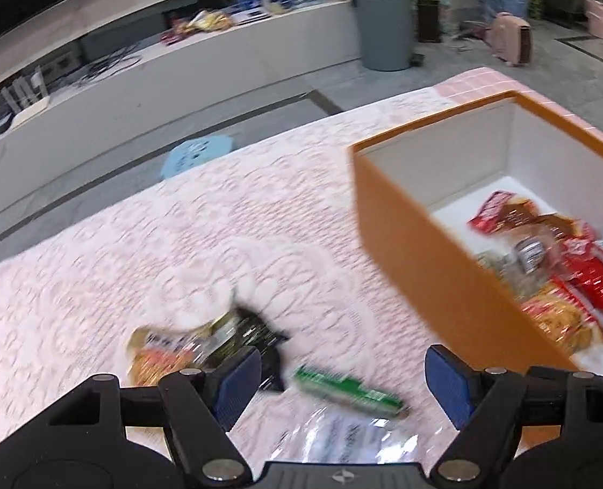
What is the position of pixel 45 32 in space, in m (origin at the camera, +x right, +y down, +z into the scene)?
(-1.160, -0.935, 1.323)

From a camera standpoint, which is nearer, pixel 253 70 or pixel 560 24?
pixel 253 70

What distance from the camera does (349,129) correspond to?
0.562 meters

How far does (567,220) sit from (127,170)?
1.486 m

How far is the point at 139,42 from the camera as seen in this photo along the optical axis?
5.311 ft

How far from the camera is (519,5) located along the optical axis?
5.884ft

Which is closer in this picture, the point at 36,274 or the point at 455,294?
the point at 455,294

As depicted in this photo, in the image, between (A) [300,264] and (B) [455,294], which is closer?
(B) [455,294]

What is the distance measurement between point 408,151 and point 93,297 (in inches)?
14.95

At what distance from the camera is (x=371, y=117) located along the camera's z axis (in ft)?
1.891

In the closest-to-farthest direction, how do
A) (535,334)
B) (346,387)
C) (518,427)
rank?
(518,427) → (535,334) → (346,387)

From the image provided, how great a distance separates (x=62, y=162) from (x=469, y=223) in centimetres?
169.3

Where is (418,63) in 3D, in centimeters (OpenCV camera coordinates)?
(51.1, -82.7, 163.3)

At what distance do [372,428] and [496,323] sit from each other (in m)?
0.115

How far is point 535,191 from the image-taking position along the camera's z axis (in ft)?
1.341

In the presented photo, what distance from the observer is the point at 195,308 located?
388 mm

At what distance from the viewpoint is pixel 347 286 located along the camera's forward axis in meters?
0.373

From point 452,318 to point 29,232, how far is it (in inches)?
63.10

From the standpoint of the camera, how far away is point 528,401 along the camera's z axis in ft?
0.271

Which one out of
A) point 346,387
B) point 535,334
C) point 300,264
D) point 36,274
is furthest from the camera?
point 36,274

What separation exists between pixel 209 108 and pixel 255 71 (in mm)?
256

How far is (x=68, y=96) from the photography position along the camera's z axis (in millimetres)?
1370

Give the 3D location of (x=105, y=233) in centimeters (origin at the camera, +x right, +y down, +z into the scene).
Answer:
(-27.0, -1.7, 50.3)
